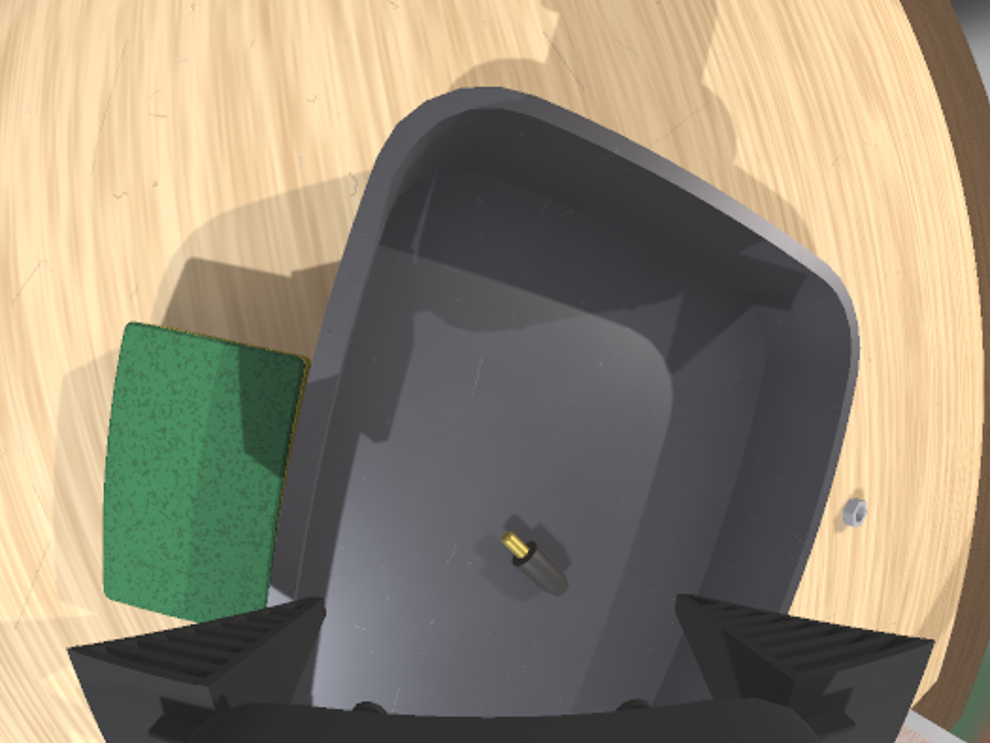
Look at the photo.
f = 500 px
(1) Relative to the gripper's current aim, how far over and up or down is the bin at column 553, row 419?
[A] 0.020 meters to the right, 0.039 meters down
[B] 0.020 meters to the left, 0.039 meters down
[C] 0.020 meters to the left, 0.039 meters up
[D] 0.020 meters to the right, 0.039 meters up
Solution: [D]
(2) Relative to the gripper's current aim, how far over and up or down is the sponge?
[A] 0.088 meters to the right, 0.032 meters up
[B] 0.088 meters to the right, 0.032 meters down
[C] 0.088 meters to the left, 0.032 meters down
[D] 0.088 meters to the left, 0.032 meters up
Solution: [D]
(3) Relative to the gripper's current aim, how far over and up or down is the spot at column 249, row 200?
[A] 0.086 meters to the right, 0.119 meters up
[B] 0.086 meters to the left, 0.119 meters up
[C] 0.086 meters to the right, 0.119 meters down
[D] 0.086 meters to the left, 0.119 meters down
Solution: [B]
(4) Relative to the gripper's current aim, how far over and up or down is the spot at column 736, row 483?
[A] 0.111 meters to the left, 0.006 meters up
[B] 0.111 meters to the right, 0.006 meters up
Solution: [B]
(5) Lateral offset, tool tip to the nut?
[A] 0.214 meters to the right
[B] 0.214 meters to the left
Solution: [A]
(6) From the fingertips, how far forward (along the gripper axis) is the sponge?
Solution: 0.012 meters
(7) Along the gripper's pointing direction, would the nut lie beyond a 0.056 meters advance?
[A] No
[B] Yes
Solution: [B]
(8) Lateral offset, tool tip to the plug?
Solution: 0.013 meters to the right
